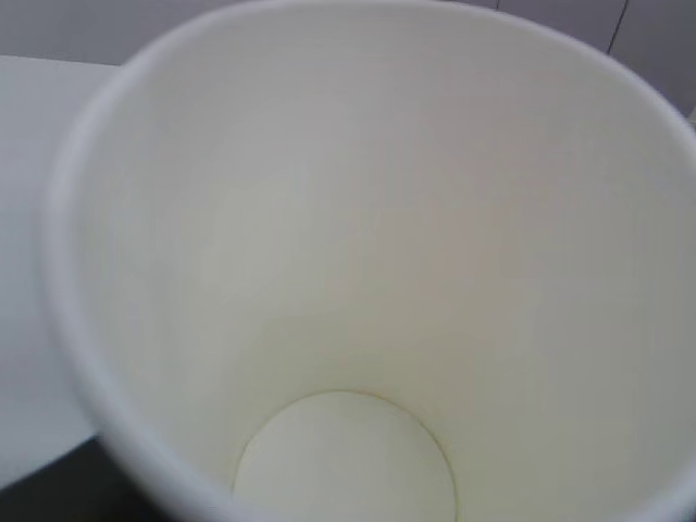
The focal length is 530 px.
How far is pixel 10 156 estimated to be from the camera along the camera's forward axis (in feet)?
1.113

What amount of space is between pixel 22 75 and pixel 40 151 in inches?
4.73

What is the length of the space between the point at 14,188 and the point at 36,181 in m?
0.013

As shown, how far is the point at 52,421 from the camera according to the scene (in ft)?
0.673

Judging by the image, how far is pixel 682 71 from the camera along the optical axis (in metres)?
1.249

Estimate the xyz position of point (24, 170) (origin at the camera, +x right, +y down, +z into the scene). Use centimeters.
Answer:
(-19.7, -4.5, 32.9)

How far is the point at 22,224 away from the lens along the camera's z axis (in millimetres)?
290

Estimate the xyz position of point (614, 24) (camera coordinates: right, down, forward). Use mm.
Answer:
(576, -472, 1165)

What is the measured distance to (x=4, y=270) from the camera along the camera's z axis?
261 millimetres

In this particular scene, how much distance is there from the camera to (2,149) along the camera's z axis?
344mm

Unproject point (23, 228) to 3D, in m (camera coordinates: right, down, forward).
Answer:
(-0.173, -0.008, 0.287)

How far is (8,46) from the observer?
0.548 m

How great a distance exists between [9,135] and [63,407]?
0.230 meters

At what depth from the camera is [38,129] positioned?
1.204 feet

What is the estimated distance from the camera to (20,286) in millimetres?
256
